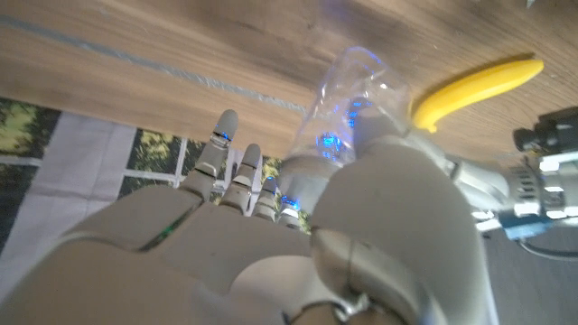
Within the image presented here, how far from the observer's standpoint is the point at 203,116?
506 millimetres

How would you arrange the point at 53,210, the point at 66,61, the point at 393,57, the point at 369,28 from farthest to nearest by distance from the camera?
1. the point at 53,210
2. the point at 66,61
3. the point at 393,57
4. the point at 369,28

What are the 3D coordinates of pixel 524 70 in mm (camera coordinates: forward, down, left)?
(270, -122, -310)

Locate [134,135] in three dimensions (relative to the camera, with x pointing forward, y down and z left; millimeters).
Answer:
(493, -77, 386)

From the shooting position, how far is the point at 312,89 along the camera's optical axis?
0.376m

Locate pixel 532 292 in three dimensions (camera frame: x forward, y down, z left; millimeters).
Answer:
(1293, 722, -1533)

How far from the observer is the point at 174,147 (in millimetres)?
520

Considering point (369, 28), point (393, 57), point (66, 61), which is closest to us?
point (369, 28)

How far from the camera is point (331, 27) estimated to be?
10.28 inches

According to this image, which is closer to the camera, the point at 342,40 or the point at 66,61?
the point at 342,40

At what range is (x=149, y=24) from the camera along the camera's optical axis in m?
0.280

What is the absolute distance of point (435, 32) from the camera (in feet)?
0.832

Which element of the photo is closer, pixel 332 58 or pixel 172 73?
pixel 332 58

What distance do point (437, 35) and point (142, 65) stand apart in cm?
45.9

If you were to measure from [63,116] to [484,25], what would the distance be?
30.50 inches

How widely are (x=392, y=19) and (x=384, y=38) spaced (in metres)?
0.024

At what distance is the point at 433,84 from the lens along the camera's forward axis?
1.108 feet

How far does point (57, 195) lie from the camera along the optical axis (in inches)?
16.64

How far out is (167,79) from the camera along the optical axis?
0.385m

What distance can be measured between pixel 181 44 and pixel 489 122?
59.7 cm

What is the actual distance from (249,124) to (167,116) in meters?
0.211

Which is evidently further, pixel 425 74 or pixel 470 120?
pixel 470 120

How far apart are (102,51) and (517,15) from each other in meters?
0.578
